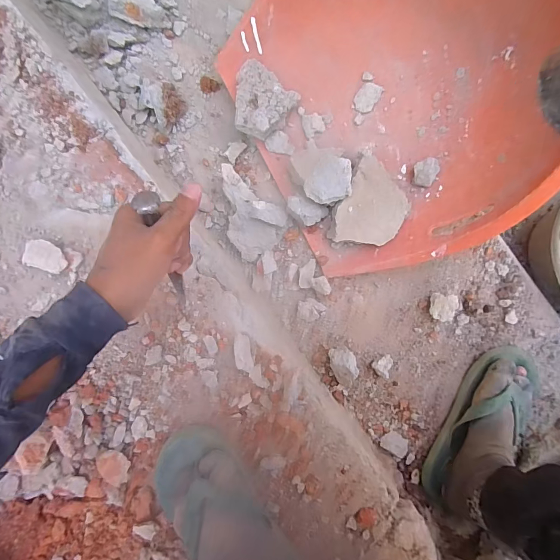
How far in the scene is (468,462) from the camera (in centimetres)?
50.5

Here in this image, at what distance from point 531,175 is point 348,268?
264mm

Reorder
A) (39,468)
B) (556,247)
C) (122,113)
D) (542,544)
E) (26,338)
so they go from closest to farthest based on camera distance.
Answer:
1. (26,338)
2. (542,544)
3. (39,468)
4. (556,247)
5. (122,113)

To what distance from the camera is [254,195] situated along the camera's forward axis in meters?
0.558

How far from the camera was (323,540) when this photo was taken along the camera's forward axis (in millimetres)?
439

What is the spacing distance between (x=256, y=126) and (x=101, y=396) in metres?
0.424

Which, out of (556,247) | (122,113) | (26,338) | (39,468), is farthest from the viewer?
(122,113)

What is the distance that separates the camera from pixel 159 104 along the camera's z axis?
54.4 cm

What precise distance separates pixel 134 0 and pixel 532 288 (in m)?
0.755

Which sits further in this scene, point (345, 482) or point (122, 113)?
point (122, 113)

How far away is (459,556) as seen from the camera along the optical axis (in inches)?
19.50

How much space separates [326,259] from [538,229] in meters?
0.406

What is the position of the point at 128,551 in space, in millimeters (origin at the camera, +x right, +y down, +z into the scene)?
(-195, 349, 453)

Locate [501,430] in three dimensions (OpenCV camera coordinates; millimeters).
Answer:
(311, 211, 495)

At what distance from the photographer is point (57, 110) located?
0.472 meters

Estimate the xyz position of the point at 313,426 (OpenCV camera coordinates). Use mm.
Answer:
(42, 181, 435)

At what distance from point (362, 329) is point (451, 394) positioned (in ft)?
0.567

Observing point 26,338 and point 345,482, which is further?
point 345,482

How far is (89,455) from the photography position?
0.433 metres

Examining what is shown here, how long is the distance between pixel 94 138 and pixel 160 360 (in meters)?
0.312

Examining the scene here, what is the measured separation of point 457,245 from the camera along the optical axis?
1.577 ft

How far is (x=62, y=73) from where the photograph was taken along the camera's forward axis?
1.549 ft

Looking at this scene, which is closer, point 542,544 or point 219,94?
point 542,544
